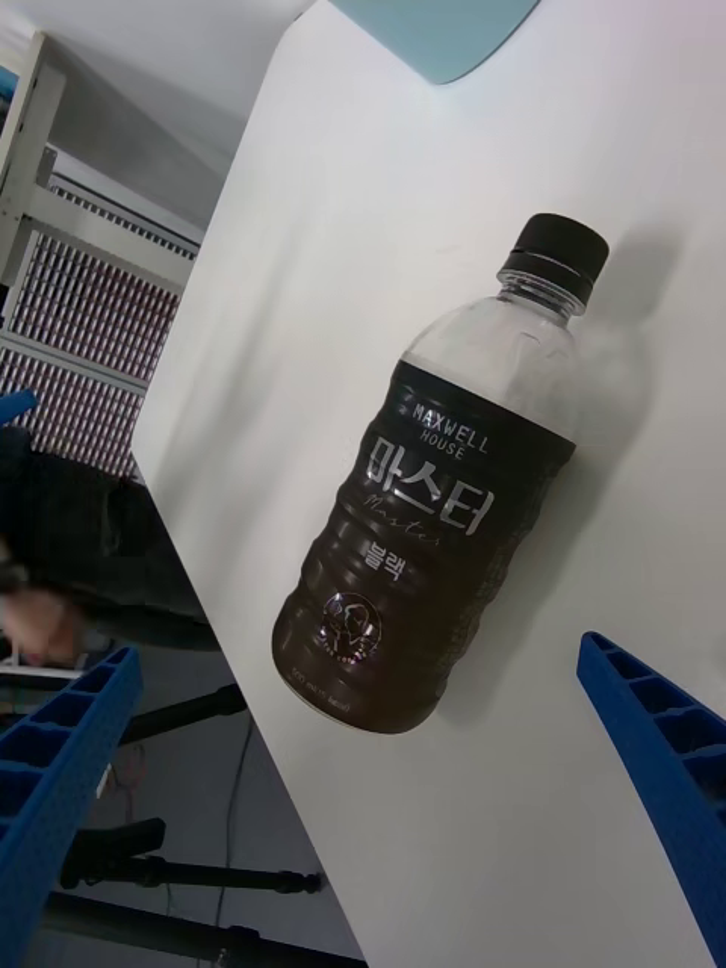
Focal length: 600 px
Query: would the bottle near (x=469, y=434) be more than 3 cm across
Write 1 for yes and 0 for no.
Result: 1
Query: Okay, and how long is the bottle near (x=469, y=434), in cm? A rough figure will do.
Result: 18
